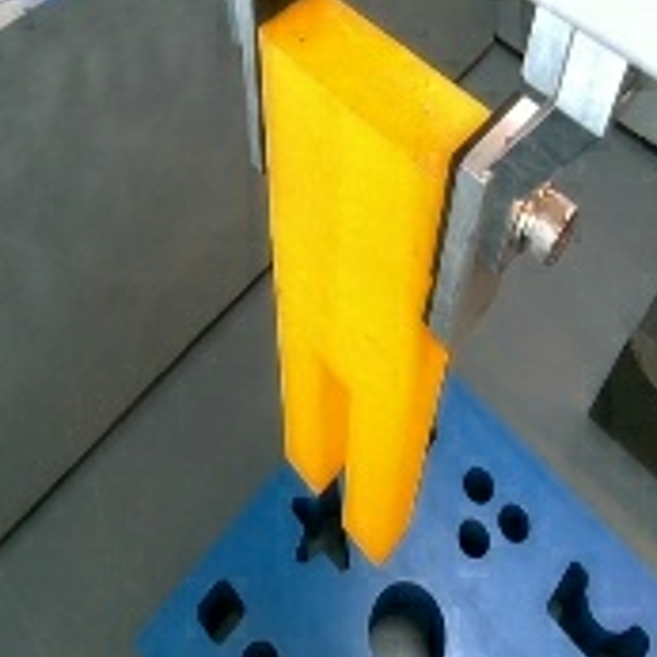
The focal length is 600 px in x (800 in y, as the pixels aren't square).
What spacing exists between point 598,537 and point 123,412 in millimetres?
323

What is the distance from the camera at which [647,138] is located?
55.7 centimetres

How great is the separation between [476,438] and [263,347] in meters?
0.174

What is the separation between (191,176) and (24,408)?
171 millimetres

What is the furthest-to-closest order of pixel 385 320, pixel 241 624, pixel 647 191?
1. pixel 647 191
2. pixel 241 624
3. pixel 385 320

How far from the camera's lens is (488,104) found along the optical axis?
585 millimetres

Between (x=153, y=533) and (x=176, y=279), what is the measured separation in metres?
0.141

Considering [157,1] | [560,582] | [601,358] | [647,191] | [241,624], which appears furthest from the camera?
[647,191]

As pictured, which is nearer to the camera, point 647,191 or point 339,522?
point 339,522

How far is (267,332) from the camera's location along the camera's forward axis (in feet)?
1.538

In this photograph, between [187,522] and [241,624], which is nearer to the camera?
[241,624]

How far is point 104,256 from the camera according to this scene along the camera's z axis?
1.378 feet

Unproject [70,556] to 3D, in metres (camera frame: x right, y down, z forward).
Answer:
(-0.172, 0.114, 0.393)

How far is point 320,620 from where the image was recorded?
0.326 metres

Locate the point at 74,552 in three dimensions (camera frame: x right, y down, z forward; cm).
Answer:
(-17.0, 11.2, 39.3)

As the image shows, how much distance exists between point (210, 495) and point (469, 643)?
0.186 meters

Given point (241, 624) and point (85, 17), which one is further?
point (85, 17)

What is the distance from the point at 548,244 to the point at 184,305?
374mm

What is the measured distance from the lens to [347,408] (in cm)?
21.6

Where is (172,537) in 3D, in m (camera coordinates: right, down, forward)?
(-0.105, 0.105, 0.398)

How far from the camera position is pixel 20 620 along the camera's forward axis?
374 millimetres

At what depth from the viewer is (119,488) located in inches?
16.29

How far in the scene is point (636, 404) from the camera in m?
0.395
